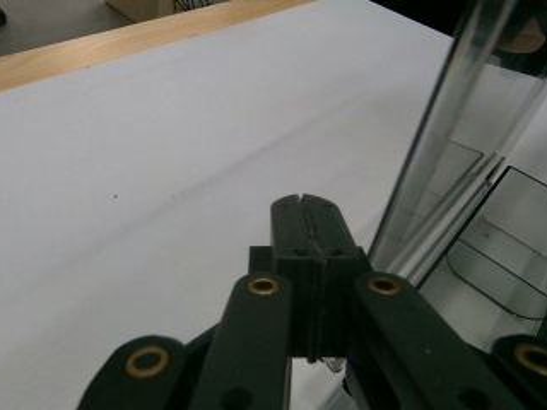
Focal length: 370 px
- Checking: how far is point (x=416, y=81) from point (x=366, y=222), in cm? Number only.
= 21.6
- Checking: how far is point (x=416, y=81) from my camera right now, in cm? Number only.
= 38.5
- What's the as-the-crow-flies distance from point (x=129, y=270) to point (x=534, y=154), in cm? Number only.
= 33.6
